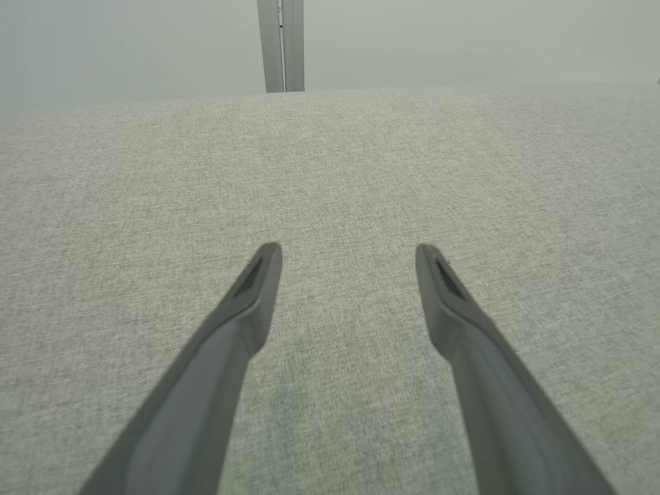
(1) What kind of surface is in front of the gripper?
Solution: A speckled grey, fabric-like surface
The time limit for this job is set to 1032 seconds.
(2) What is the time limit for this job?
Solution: 1032 seconds
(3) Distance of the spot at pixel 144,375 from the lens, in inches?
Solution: about 5.0 inches
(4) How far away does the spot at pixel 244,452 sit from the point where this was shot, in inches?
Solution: about 4.4 inches
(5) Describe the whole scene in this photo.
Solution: Two dark grey gripper fingers reach in from the bottom of the view, held apart with nothing between them. Below and beyond them is a plain, speckled grey surface that looks like fabric. At the top there is a pale background with a grey vertical post or strip.
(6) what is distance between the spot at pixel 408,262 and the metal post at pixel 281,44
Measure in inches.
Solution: about 21.7 inches
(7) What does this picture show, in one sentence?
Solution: An open two-fingered gripper is held over an empty, speckled grey surface with a pale background behind it.
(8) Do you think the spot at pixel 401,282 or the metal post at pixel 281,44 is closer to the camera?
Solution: the spot at pixel 401,282
